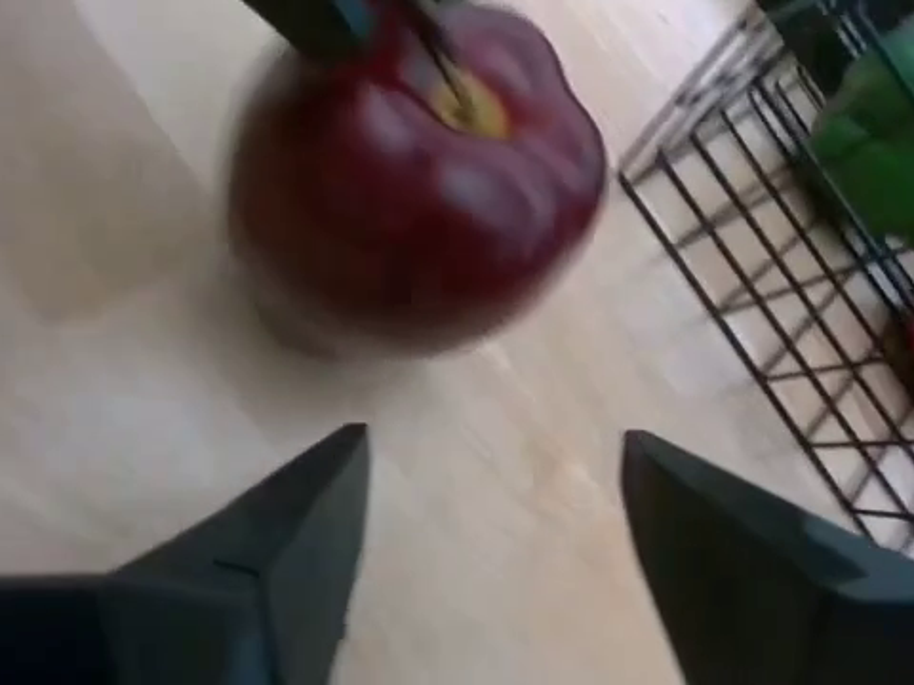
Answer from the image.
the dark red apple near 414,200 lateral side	Left.
